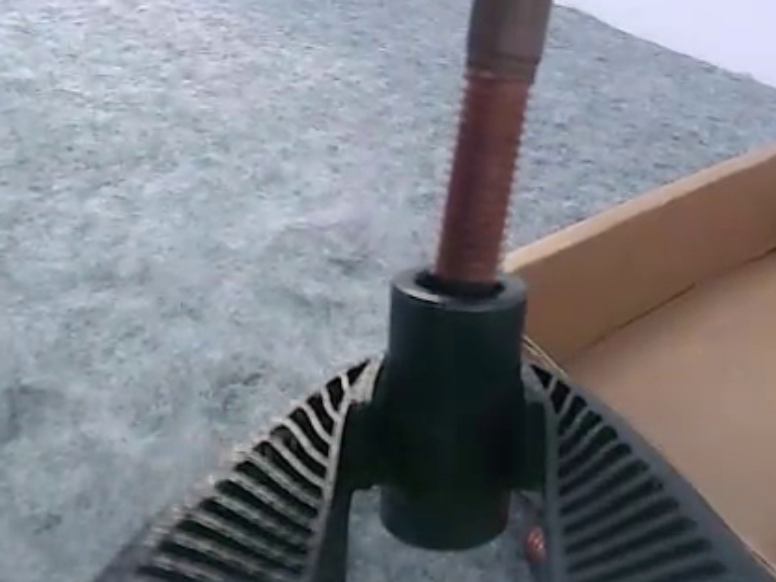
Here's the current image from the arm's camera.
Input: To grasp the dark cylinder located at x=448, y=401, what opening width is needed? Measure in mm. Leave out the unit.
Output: 20
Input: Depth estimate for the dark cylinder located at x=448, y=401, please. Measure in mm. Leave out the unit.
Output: 107
